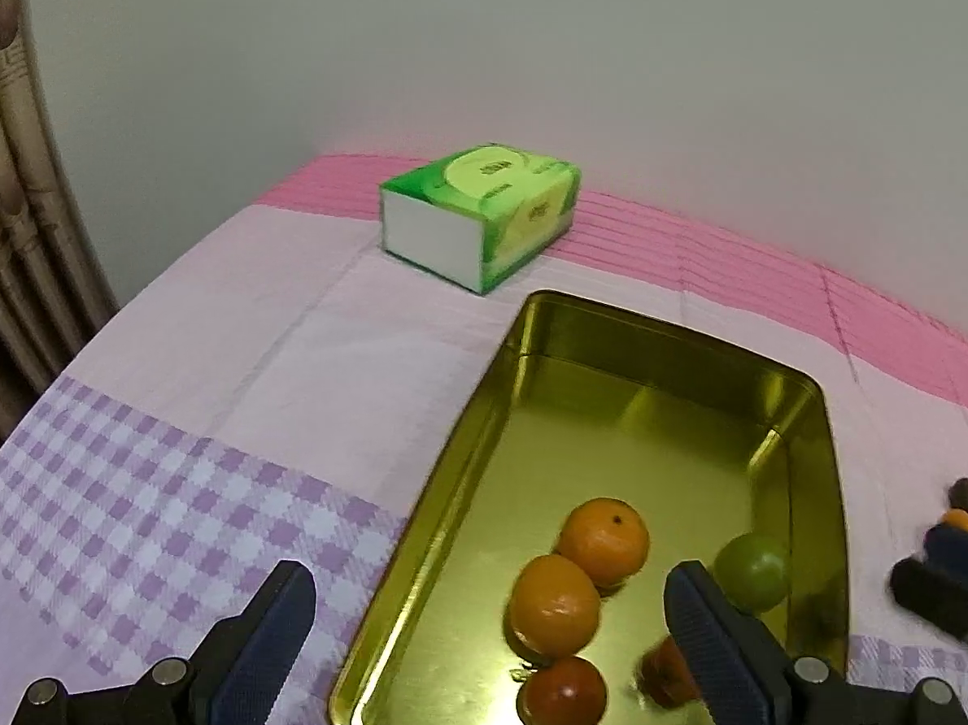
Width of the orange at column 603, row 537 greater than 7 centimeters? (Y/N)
N.
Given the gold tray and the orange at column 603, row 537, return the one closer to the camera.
orange
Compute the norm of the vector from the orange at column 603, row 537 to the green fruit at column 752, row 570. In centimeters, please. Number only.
6.8
